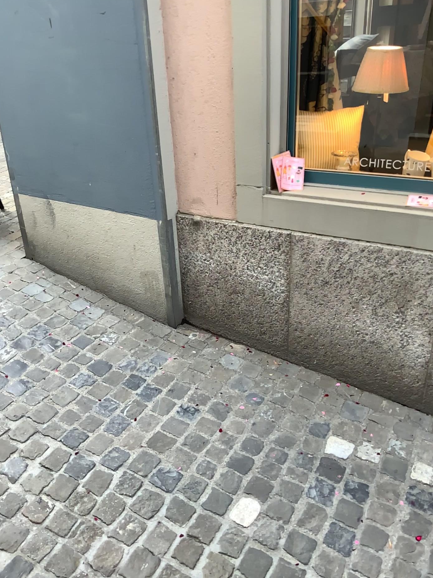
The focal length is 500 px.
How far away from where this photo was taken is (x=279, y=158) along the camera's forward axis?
6.87ft

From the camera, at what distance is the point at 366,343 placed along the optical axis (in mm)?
2169

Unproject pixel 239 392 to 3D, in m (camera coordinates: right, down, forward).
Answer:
(0.11, 0.47, 2.23)

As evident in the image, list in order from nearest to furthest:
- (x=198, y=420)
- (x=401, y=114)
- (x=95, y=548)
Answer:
(x=95, y=548) < (x=198, y=420) < (x=401, y=114)

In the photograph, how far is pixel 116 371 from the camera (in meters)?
2.32

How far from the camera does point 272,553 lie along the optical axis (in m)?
1.59

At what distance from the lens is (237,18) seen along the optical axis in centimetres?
189

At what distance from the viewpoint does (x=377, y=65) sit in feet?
6.47

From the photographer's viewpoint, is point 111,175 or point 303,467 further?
point 111,175

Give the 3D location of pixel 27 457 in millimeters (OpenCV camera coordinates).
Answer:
(-713, 638, 1874)

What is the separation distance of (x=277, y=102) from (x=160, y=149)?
0.56 m

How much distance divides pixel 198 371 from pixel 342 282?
79 centimetres

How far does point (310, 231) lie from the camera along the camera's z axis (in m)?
2.11

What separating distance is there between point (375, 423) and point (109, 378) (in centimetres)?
118

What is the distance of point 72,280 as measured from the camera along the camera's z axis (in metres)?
2.96

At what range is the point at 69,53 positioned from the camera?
2.27 metres

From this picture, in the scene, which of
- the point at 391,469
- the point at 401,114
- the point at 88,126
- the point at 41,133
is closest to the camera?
the point at 391,469

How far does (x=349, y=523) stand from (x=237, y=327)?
1075mm

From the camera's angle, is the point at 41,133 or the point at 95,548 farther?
the point at 41,133

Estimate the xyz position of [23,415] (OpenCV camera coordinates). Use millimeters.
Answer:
(-801, 525, 2052)

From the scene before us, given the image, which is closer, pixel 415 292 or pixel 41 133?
pixel 415 292

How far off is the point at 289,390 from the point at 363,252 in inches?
27.8

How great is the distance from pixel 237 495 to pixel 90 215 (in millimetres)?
1618
